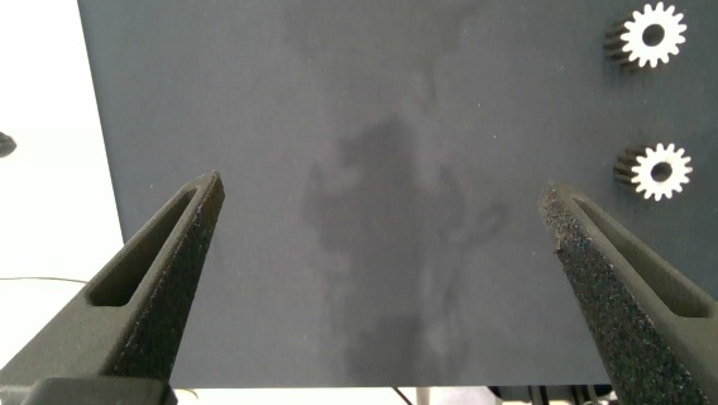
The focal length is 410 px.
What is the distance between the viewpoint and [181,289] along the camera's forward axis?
9.2 cm

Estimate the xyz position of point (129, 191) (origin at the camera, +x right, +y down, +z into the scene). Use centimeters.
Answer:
(-20.8, -1.0, 36.3)

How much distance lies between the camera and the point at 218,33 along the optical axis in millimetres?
331

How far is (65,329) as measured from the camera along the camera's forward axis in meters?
0.068

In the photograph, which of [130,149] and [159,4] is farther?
[130,149]

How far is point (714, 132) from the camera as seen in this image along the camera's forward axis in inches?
12.60

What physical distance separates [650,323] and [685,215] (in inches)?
13.00

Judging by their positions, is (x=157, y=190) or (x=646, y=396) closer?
(x=646, y=396)

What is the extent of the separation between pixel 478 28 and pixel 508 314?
0.240 meters

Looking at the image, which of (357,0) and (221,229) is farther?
(221,229)

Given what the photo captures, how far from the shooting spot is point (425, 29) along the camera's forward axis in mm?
321

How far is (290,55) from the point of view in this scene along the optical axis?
0.331m

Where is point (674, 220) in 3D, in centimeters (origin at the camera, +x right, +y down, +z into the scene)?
(25.5, 1.5, 33.6)

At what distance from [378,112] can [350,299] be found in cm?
16.7

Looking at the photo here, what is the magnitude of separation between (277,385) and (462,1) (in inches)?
14.79

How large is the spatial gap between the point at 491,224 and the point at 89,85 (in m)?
0.365

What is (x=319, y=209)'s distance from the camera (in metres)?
0.357

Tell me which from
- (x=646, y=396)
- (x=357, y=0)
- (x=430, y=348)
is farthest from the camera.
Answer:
(x=430, y=348)

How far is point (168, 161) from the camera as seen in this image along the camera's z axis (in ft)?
1.164

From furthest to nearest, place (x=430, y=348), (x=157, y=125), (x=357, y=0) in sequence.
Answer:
(x=430, y=348) → (x=157, y=125) → (x=357, y=0)

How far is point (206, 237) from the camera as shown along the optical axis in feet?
0.366

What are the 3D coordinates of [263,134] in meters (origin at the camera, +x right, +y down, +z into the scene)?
(-0.081, -0.057, 0.346)

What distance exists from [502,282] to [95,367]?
0.341 meters
